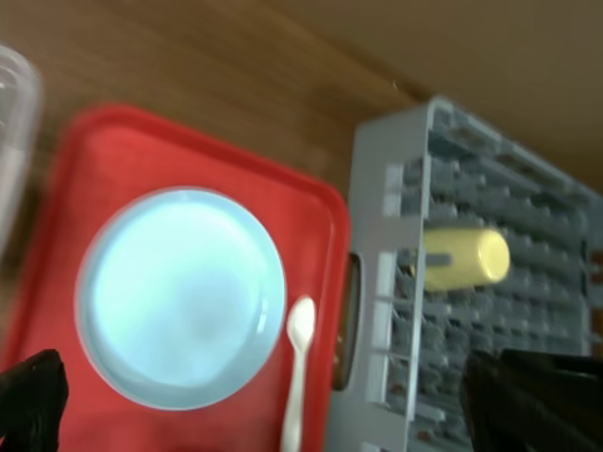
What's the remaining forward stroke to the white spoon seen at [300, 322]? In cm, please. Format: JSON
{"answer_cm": 25.9}
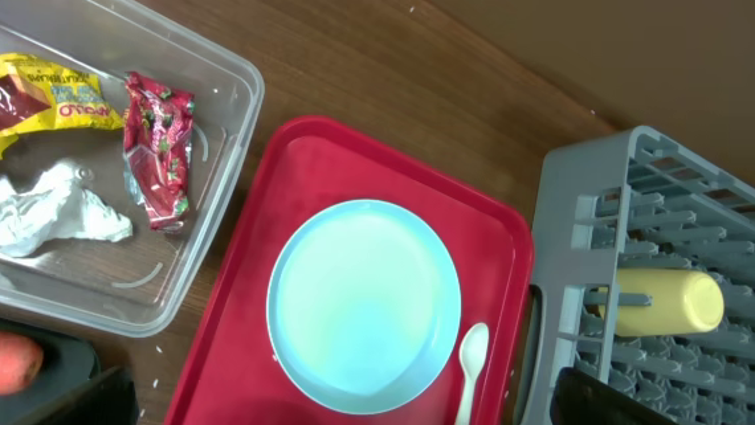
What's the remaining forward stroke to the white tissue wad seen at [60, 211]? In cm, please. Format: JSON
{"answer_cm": 20.7}
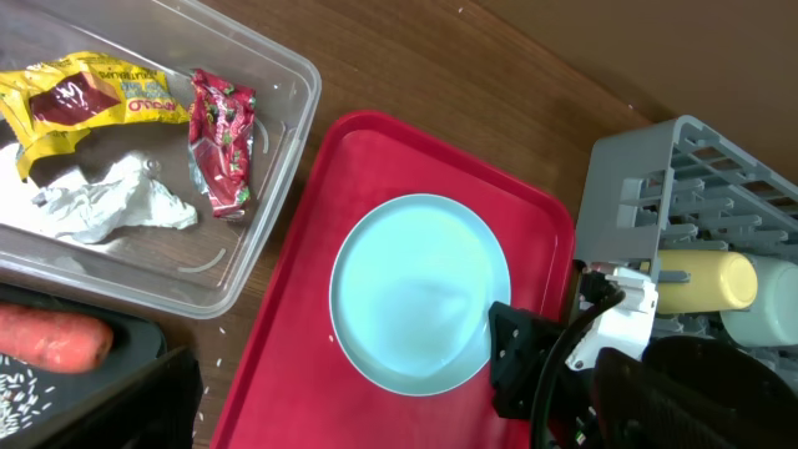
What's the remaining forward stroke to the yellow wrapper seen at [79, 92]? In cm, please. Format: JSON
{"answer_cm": 20.7}
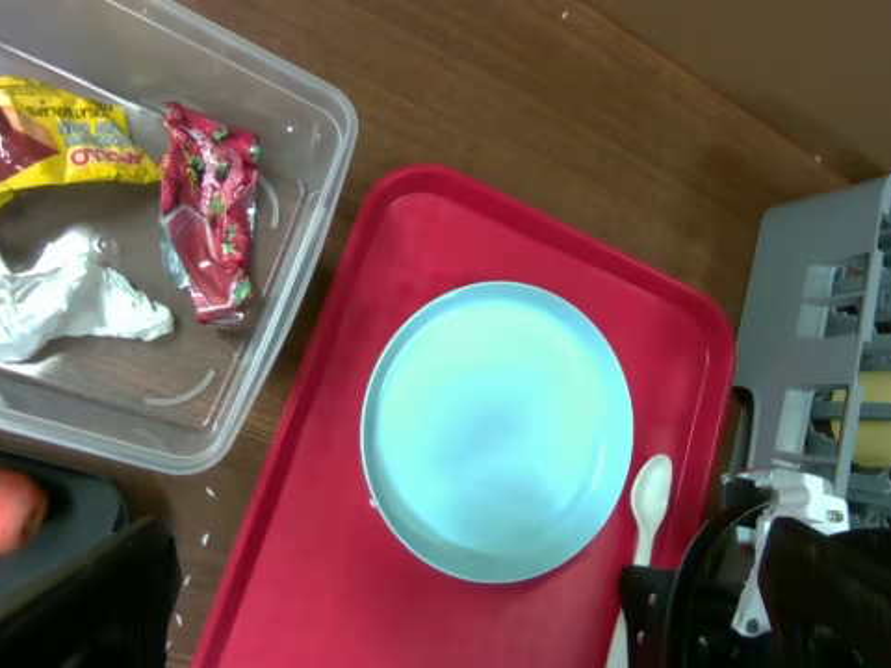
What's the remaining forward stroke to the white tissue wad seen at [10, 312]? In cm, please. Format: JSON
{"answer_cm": 19.6}
